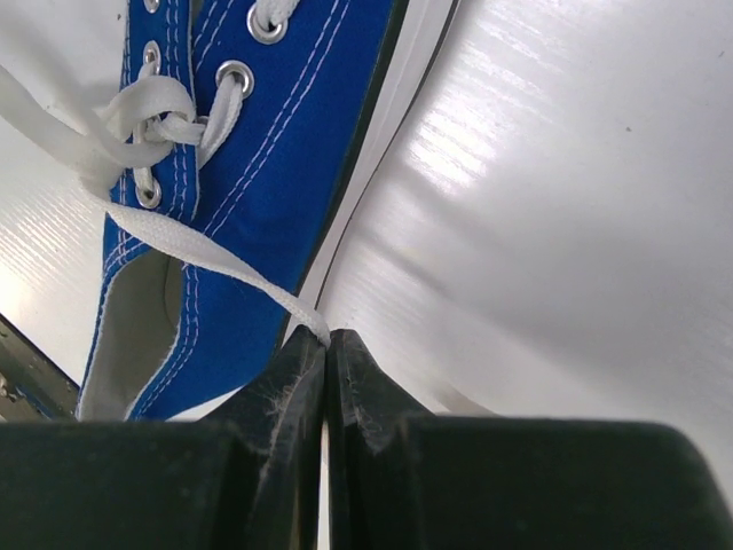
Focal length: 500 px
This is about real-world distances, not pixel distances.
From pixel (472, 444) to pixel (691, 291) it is 5 in.
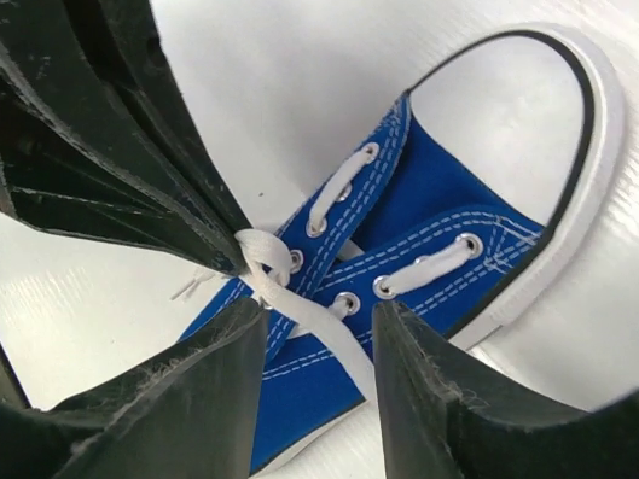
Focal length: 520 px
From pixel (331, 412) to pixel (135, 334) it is 7 in.
